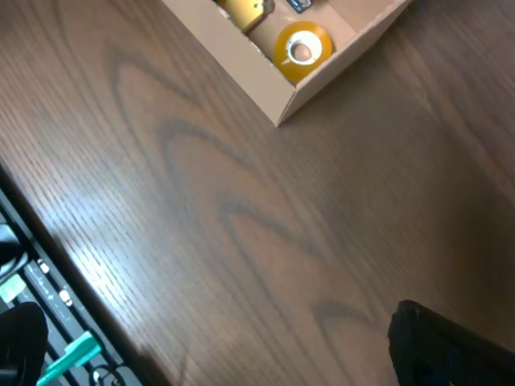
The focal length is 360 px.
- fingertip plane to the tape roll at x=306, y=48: 31.8 centimeters
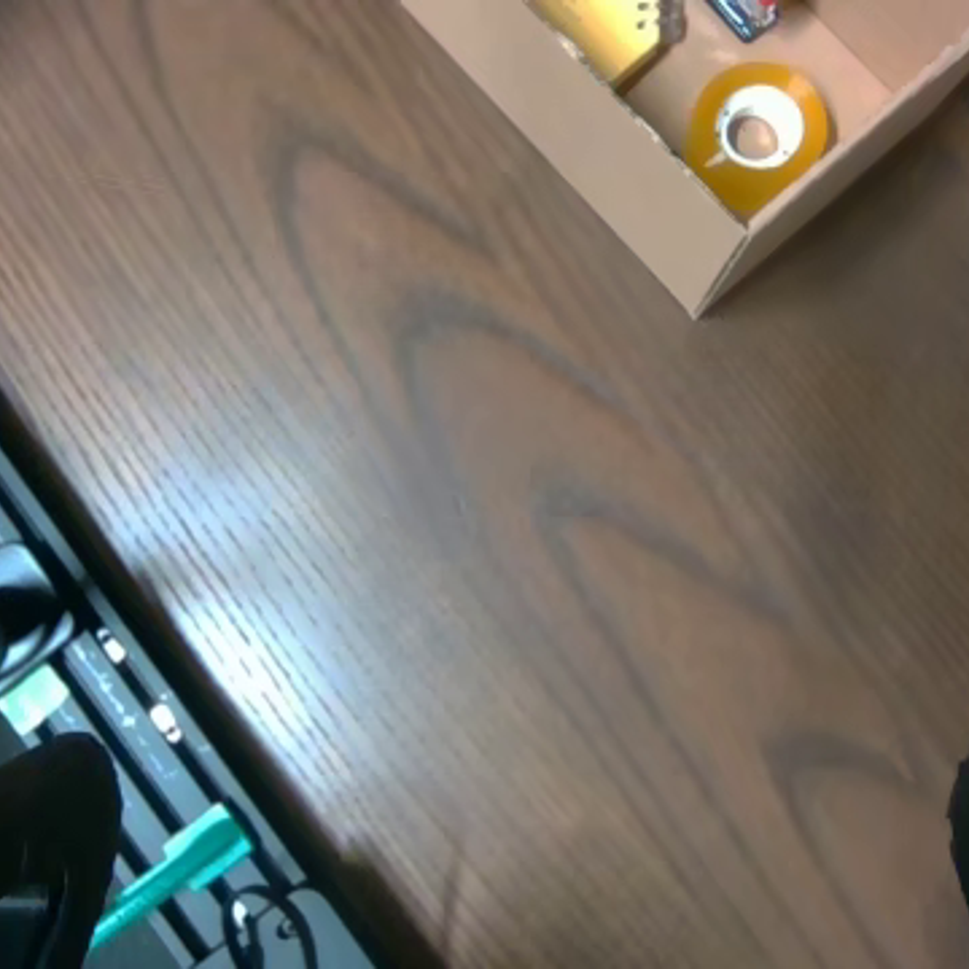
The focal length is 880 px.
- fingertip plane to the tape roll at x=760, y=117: 31.6 centimeters
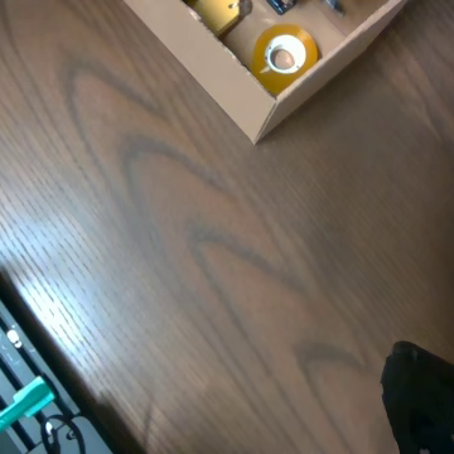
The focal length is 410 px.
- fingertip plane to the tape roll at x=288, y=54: 31.6 centimeters
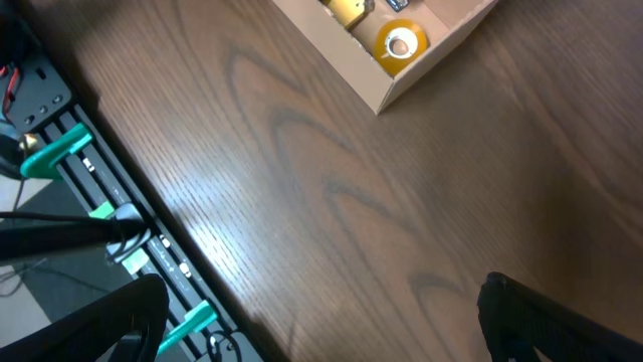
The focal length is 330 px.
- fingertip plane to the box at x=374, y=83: 23.5 centimeters
